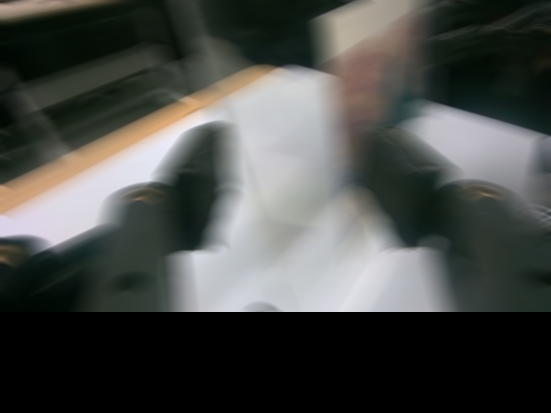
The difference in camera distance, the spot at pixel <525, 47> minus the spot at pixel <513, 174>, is -16.6cm.
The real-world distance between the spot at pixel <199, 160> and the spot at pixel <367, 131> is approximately 6.2cm.
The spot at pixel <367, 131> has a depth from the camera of 10.5cm.
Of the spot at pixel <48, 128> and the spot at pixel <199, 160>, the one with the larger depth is the spot at pixel <48, 128>.
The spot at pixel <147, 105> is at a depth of 195.2cm.
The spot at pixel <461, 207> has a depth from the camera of 6.6cm.
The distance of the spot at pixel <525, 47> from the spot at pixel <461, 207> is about 23.7cm.
